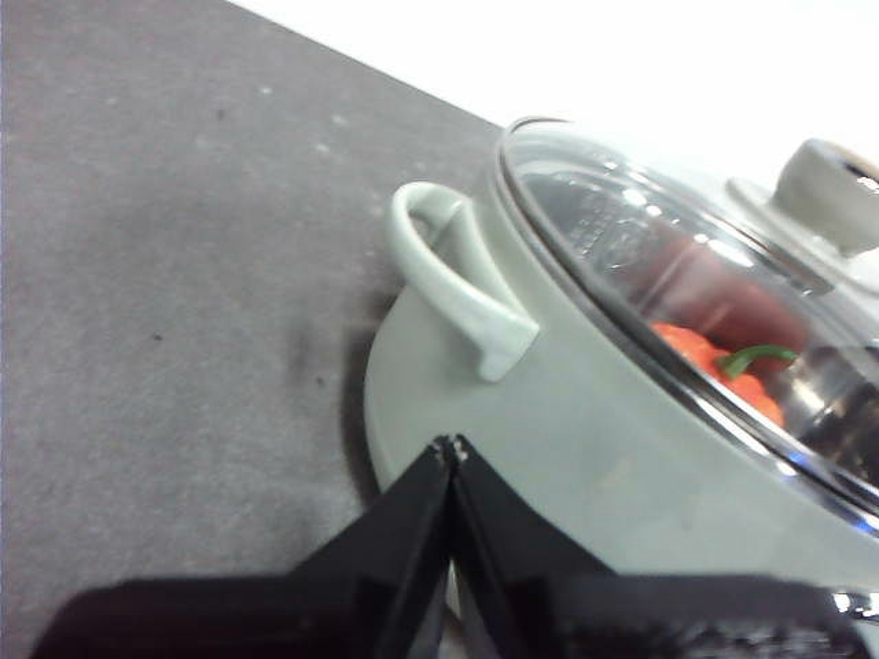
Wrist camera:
The gap between the jaw tips and the pumpkin at (721, 364) is about 20.3 cm.
The distance separating the steamer at (577, 438) from the fingertips is 6.3 cm.
